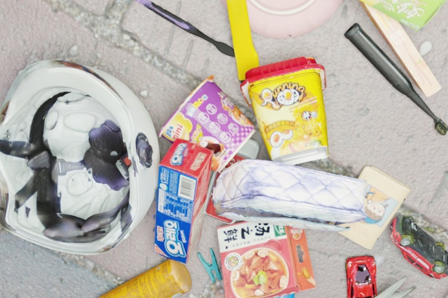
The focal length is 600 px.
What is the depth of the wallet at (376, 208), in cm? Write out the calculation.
Endpoints: (389, 175), (349, 240)
True span ≈ 11.5 cm
Span in pixels = √((389 - 349)² + (240 - 175)²) = 76 px
Depth = focal length × true span / span in pixels = 600 × 11.5 / 76 = 90.8 cm
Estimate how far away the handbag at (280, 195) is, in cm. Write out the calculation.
Endpoints: (213, 185), (366, 203)
True span ≈ 21.1 cm
Span in pixels = √((366 - 213)² + (203 - 185)²) = 154 px
Depth = focal length × true span / span in pixels = 600 × 21.1 / 154 = 82.2 cm
